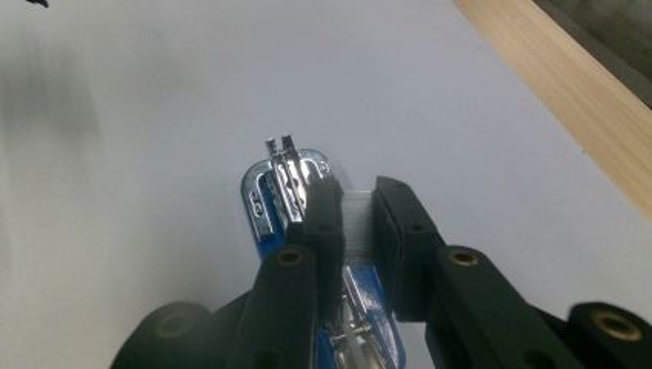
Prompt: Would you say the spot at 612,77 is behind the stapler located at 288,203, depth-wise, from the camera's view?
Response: yes

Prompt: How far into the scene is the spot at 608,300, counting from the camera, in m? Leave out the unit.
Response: 0.181

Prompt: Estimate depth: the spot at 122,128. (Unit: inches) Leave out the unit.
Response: 9.1

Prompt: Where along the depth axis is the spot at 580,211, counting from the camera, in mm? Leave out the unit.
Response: 206

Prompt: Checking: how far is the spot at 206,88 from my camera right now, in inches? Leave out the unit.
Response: 9.8

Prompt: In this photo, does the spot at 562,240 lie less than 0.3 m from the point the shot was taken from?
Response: yes

